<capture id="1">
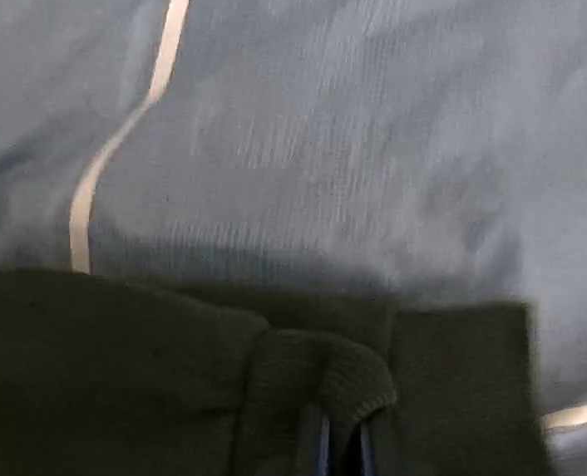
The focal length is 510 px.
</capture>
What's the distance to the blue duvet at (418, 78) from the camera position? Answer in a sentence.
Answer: The camera is 186 mm from the blue duvet at (418, 78).
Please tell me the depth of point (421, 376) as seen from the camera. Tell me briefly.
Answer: Roughly 137 mm.
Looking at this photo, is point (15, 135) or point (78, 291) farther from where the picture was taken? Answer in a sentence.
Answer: I'd go with point (15, 135).
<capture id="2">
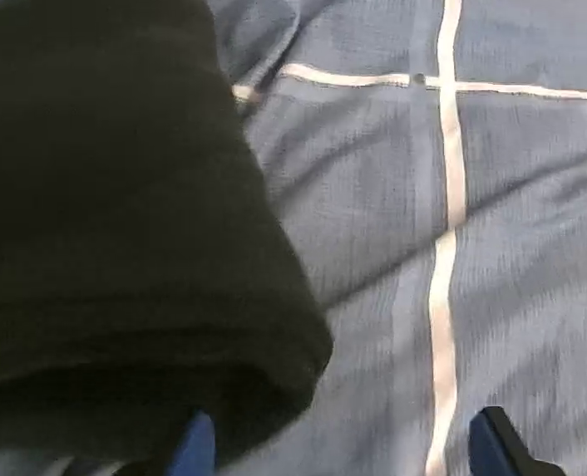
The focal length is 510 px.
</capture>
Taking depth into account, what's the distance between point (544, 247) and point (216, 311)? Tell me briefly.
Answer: Looks like 142 mm.
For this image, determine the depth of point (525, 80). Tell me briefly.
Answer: 230 mm.
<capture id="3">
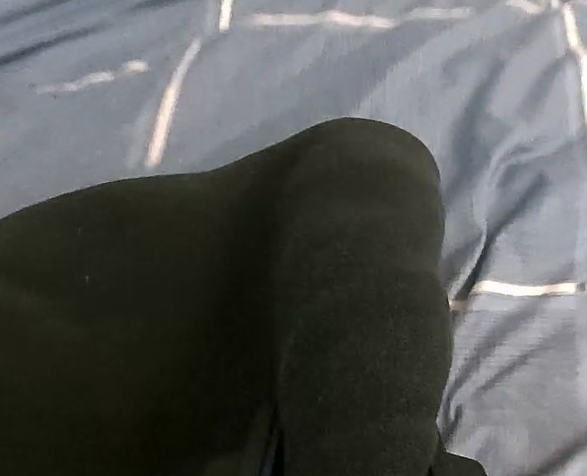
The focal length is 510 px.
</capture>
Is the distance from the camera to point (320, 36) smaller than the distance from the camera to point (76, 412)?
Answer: No.
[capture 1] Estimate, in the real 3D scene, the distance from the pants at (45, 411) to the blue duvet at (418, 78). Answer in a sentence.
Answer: My estimate is 173 mm.
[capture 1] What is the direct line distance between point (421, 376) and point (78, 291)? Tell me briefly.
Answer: roughly 104 mm
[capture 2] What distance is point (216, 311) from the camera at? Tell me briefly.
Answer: About 130 mm from the camera.
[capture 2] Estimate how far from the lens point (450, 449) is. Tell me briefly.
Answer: Approximately 166 mm.
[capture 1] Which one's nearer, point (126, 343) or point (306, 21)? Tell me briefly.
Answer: Closer: point (126, 343)
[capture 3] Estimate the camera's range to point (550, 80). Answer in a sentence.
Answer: That's 318 mm.
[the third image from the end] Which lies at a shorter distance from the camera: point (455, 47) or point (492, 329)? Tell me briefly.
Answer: Point (492, 329), by the look of it.
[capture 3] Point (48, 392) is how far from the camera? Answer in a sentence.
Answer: I'd say 141 mm.
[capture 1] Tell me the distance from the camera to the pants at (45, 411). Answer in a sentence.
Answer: It's roughly 132 mm from the lens.
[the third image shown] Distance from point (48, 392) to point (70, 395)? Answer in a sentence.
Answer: It's about 8 mm.
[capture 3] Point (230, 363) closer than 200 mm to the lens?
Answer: Yes.
